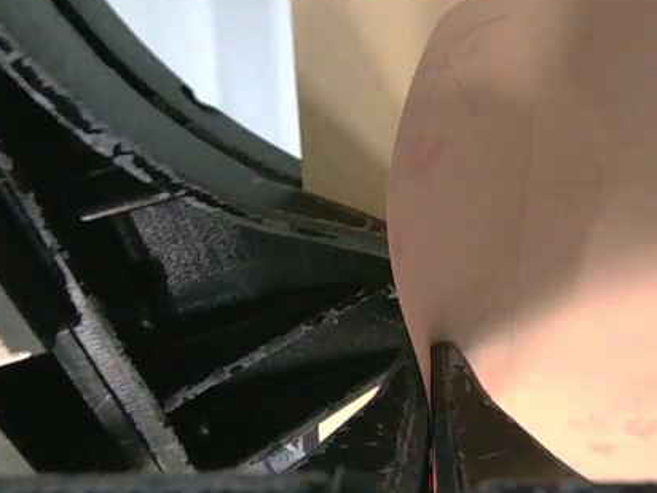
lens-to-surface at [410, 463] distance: 8.1 centimetres
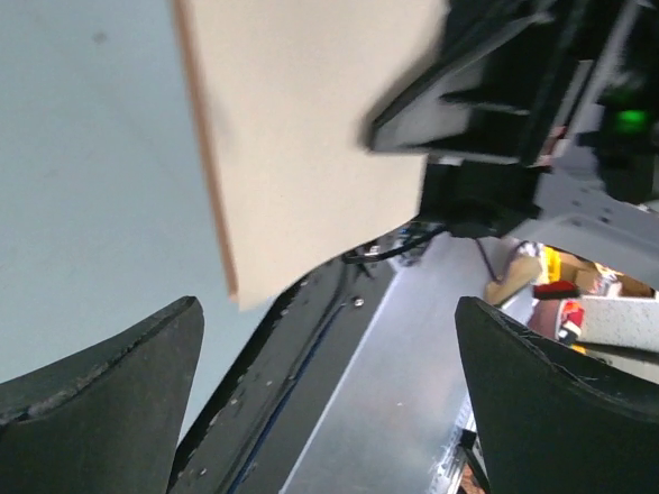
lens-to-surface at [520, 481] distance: 9.9 centimetres
